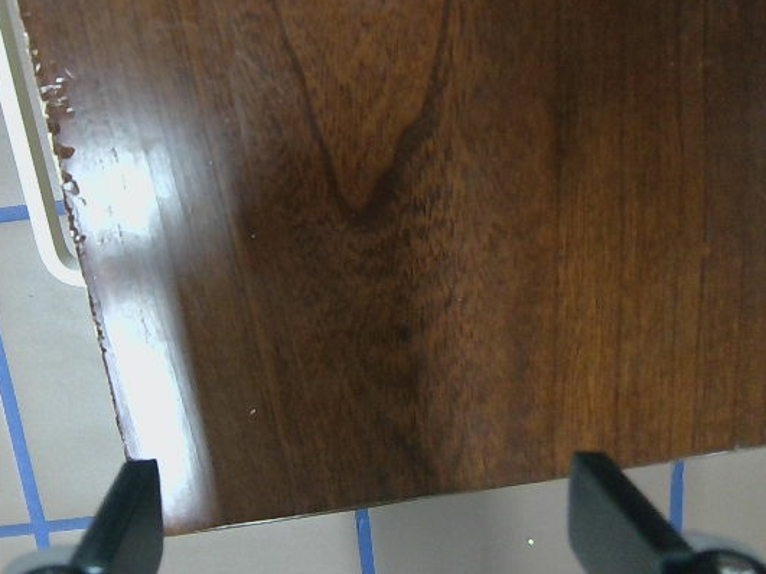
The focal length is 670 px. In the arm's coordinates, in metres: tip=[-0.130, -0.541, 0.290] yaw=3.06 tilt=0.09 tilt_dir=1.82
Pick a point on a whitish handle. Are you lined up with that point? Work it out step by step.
Whitish handle: pixel (18, 97)
Where the gripper would land: (337, 342)
Offset right in the image: about -0.127 m
Offset up in the image: about 0.090 m
Image right, in the arm's axes = (cos(yaw), sin(yaw)) = (cos(3.06), sin(3.06)) = (-0.997, 0.082)
Image up, in the arm's axes = (-sin(yaw), cos(yaw)) = (-0.082, -0.997)
Move = offset right * image right + offset up * image up = -0.127 * (-0.997, 0.082) + 0.090 * (-0.082, -0.997) = (0.119, -0.100) m
New position = tip + move = (-0.130, -0.541) + (0.119, -0.100) = (-0.011, -0.641) m
Distance to move = sqrt(0.119^2 + (-0.100)^2) = 0.155 m
Lined up (within 0.02 m)? 0.155 >= 0.02, so no
